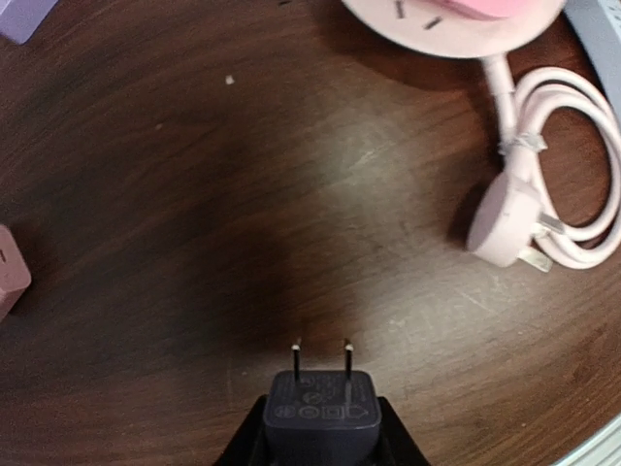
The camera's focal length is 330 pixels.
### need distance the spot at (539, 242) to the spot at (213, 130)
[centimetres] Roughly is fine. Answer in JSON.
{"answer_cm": 16}

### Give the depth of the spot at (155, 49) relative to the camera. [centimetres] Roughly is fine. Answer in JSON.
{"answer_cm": 13}

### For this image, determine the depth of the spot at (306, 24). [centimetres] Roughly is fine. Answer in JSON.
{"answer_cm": 13}

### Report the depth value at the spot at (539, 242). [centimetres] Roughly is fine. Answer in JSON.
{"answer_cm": 14}

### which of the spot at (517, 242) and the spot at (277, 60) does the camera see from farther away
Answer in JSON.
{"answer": "spot at (277, 60)"}

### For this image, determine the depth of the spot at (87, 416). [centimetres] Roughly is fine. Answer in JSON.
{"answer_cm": 14}

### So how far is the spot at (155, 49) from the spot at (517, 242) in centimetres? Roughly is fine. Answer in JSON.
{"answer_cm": 18}

